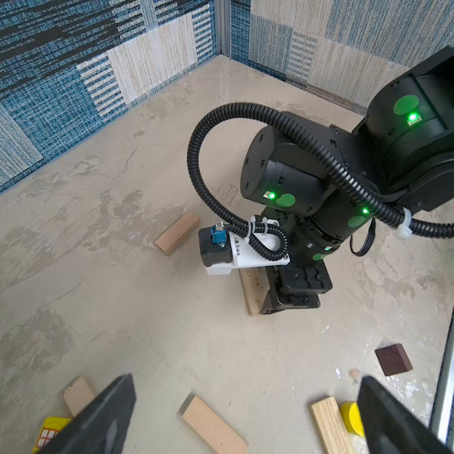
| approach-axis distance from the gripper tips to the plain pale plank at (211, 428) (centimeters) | 9 |
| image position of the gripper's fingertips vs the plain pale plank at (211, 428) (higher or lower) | higher |
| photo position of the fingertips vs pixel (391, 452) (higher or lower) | higher |
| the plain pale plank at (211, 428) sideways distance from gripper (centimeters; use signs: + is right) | -4 |
